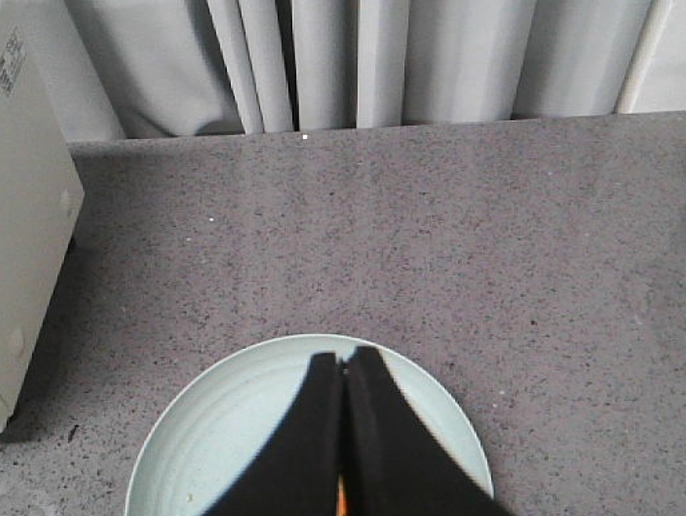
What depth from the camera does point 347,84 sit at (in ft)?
2.030

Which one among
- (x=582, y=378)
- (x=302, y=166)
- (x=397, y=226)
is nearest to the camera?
(x=582, y=378)

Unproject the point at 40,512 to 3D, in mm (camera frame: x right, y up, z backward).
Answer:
(-171, -143, -385)

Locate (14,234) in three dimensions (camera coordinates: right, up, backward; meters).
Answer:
(-0.192, 0.014, -0.387)

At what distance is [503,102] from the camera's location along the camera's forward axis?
640 millimetres

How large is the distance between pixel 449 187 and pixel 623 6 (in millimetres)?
225

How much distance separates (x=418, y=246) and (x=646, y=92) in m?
0.307

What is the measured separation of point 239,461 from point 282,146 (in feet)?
0.991

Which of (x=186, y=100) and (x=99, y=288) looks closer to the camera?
(x=99, y=288)

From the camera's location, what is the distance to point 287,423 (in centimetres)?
8.8

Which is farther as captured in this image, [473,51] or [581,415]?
[473,51]

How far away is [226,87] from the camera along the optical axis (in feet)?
2.001

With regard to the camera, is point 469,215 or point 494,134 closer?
point 469,215

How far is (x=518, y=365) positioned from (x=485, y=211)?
149 mm

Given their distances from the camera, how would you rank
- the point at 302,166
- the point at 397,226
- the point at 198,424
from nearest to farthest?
the point at 198,424 < the point at 397,226 < the point at 302,166

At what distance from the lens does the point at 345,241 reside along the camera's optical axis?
1.727 feet

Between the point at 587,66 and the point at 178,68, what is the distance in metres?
0.386

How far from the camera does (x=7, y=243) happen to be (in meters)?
0.377

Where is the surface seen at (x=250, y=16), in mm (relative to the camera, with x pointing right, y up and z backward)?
(-78, 202, -541)

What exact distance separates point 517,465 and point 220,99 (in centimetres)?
41.3

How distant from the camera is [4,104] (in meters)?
0.378

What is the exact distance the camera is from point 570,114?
665 mm

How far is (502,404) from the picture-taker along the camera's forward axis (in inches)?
17.06
